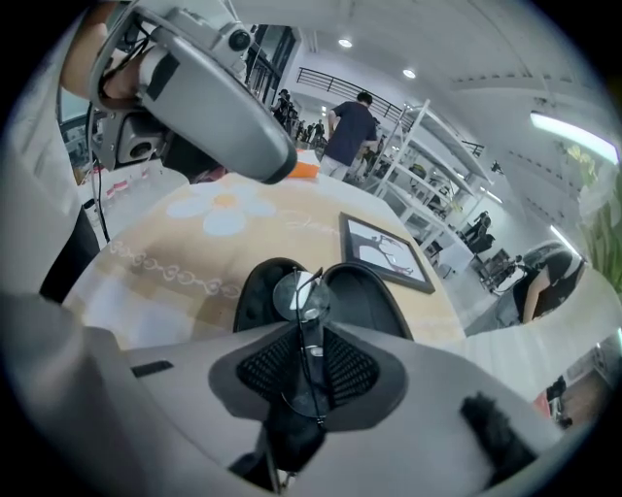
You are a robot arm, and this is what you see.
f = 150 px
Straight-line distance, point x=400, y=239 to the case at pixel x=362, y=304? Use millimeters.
~264 millimetres.
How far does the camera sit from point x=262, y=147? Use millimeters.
~52 millimetres.
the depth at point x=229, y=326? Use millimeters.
~108 millimetres.
